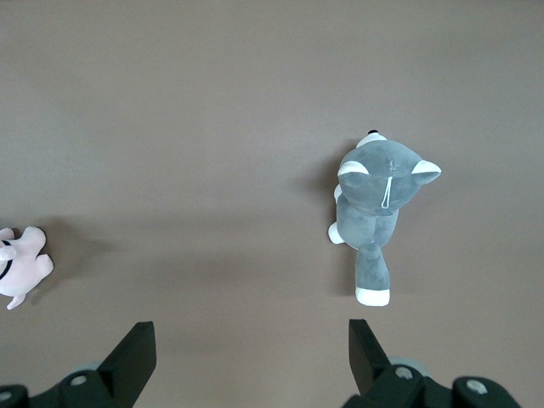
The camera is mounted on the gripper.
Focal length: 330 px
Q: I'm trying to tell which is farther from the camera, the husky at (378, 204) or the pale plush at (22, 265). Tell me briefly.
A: It would be the pale plush.
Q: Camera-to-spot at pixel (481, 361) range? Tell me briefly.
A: It's 63.7cm away.
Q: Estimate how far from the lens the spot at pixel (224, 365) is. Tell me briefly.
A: Close to 63.6cm.
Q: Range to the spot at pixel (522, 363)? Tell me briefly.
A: I'd say 63.7cm.
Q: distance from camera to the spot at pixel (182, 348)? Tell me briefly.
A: That's 63.2cm.
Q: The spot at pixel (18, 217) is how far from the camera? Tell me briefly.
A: Maybe 60.7cm.
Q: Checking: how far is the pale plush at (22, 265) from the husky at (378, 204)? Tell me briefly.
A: I'd say 59.2cm.
